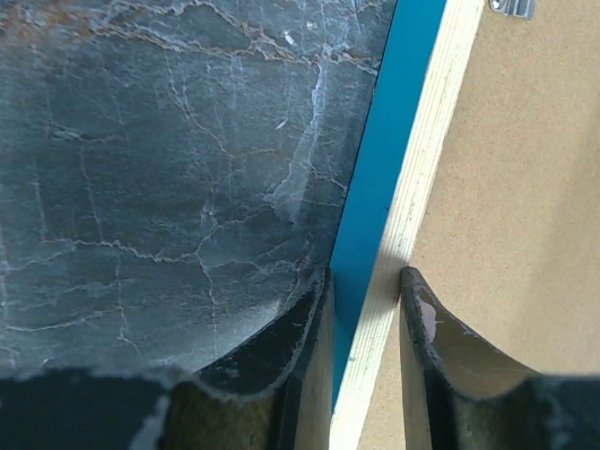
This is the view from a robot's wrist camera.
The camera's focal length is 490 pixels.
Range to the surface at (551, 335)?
Its depth is about 23.3 cm.
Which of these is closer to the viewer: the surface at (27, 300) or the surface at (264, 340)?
The surface at (264, 340) is closer.
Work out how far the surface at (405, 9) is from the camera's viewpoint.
Around 13.2 cm.
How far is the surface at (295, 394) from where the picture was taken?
6.5 cm from the camera.
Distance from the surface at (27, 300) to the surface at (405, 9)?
Around 11.7 cm.
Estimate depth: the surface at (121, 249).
About 12.1 cm from the camera.
